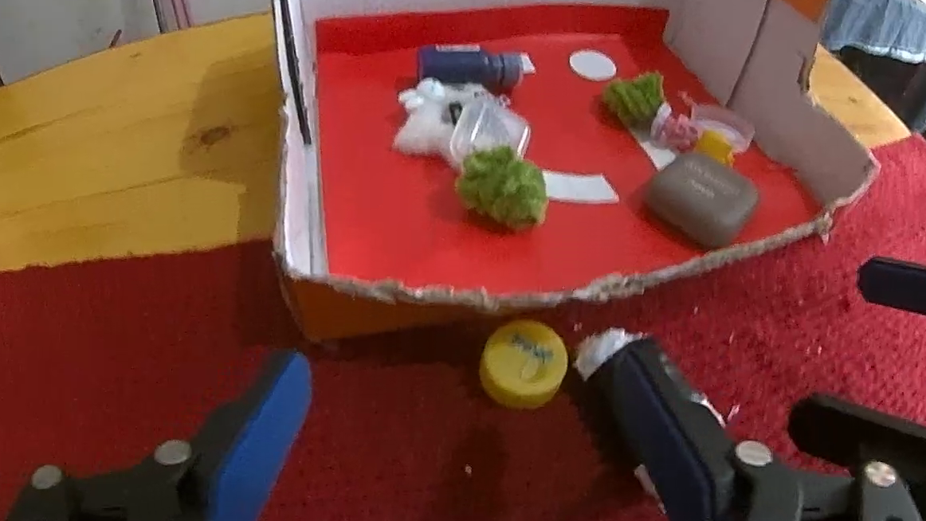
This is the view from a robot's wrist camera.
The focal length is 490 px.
Q: How far apart, point to point, are the yellow cap @ (x=523, y=364) and the red cloth @ (x=60, y=352)?
A: 19.2 centimetres
Q: Does the yellow cap @ (x=523, y=364) measure less than 4 centimetres from side to side?
A: yes
Q: The red cloth @ (x=60, y=352) — depth?
A: 15.1 centimetres
Q: Let me know the depth of the yellow cap @ (x=523, y=364).
A: 15.7 centimetres
